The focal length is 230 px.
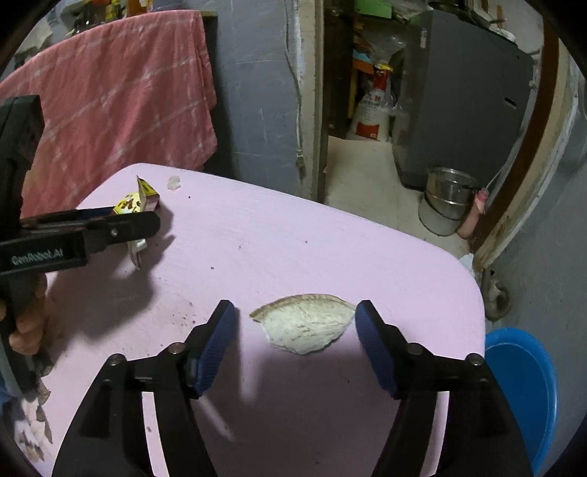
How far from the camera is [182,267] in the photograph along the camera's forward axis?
0.468 ft

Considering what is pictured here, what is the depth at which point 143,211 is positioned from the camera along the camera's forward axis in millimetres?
139

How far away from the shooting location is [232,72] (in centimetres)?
45.0

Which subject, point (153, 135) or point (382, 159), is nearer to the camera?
point (153, 135)

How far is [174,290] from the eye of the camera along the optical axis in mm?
131

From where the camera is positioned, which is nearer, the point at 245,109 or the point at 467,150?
the point at 245,109

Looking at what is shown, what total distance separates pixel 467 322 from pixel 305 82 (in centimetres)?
56.3

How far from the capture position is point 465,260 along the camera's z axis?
67.5cm

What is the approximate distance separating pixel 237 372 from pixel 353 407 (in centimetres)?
6.2

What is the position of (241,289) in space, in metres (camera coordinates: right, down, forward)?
(-0.030, 0.027, 0.132)

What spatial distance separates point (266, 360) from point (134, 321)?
0.091m

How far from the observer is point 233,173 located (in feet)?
2.426

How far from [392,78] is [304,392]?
1.561 metres

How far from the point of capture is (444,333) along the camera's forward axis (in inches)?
4.14

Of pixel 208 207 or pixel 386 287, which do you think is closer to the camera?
pixel 386 287

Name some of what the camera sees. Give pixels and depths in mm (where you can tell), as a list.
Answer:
- red cloth (110, 92)
- pale fruit peel (305, 323): 118 mm
- blue bin (521, 389)
- steel pot (446, 198): 664 mm

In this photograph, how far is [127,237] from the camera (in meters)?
0.117

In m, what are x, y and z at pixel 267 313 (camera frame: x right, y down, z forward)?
(-0.013, 0.039, 0.122)
